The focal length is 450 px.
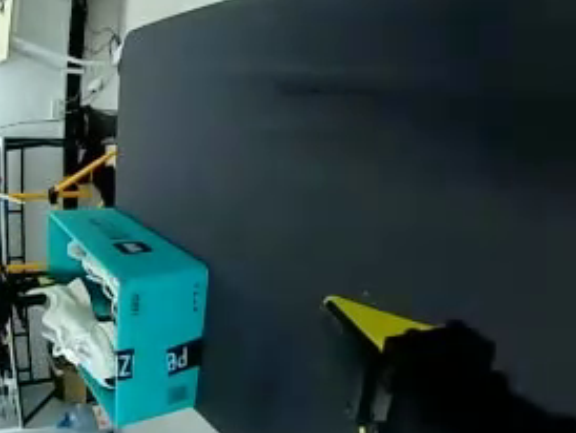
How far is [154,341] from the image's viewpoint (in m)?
0.653

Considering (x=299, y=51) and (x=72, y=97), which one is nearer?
(x=299, y=51)

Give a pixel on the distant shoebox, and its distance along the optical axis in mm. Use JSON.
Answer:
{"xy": [154, 274], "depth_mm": 637}

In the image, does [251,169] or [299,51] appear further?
[251,169]

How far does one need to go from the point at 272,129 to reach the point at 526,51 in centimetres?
33.6

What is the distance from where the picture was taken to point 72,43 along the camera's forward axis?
9.820 feet

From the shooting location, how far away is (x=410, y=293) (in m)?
0.443

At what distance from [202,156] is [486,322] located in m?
0.485

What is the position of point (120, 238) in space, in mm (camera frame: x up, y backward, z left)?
(-44, -760, 298)

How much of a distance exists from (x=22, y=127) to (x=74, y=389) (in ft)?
7.116

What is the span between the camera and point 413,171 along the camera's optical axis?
1.411 feet

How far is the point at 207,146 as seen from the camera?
2.206 feet

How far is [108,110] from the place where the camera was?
255.5cm

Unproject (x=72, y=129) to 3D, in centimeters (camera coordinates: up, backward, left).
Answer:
(65.2, -303.5, 162.9)

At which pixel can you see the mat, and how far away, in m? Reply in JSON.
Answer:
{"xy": [482, 141], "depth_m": 0.372}

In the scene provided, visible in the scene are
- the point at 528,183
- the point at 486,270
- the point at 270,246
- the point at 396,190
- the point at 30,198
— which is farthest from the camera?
the point at 30,198

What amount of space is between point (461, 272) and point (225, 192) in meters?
0.369

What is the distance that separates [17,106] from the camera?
9.043 feet

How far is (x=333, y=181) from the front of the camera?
0.505 metres
